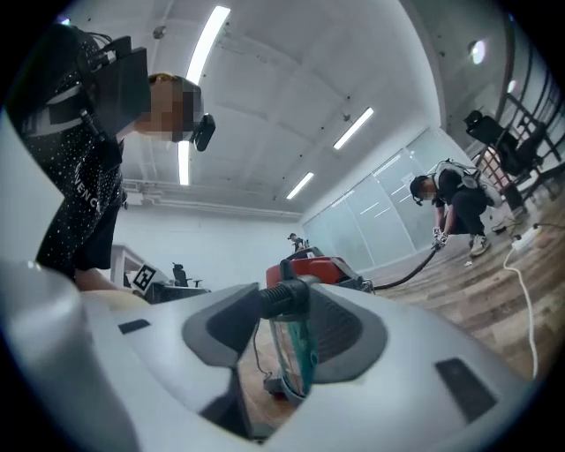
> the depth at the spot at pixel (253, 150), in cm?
361.8cm.
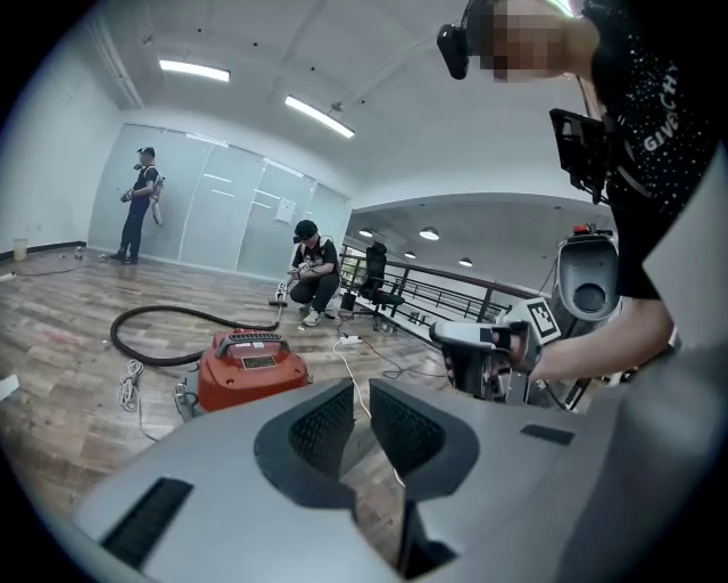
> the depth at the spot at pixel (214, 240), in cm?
258.8cm.
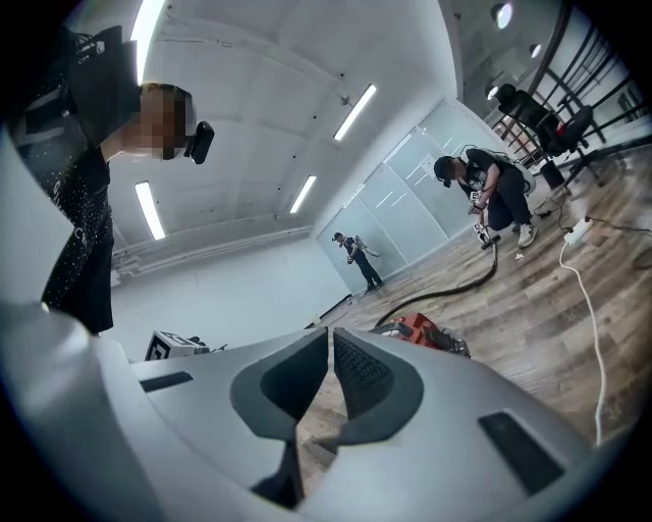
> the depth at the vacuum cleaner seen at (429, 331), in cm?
31.9cm.
